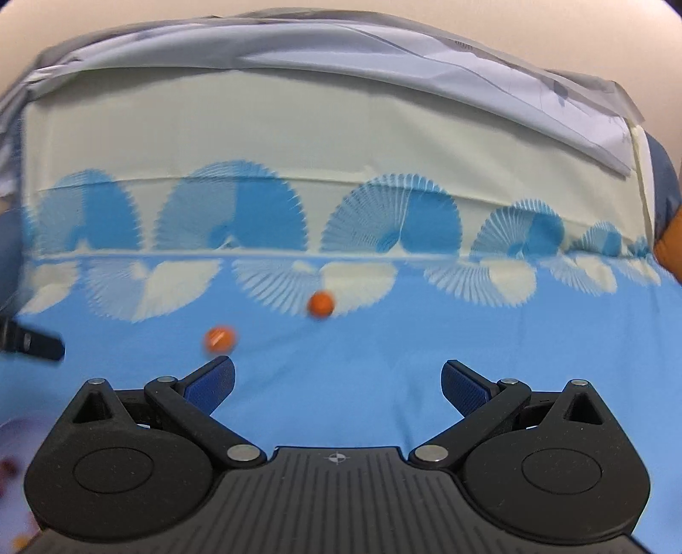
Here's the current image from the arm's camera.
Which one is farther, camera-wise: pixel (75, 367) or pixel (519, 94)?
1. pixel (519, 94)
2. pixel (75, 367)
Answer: 1
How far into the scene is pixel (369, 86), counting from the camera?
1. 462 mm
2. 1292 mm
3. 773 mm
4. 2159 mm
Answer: 1
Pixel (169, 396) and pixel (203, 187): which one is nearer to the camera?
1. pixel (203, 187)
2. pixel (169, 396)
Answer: 2
